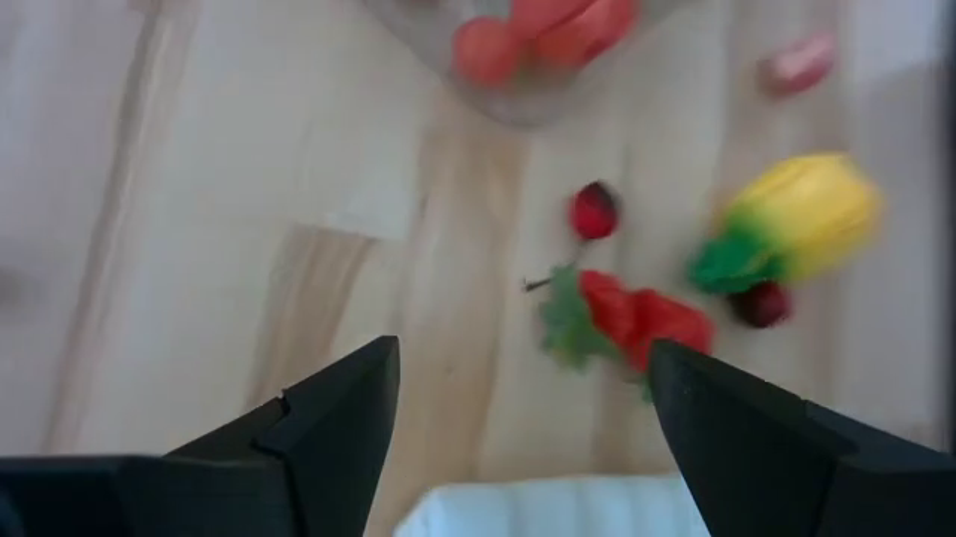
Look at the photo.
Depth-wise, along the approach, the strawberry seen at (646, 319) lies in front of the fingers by 7 cm.
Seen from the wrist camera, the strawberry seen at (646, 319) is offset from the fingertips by 5 cm to the right.
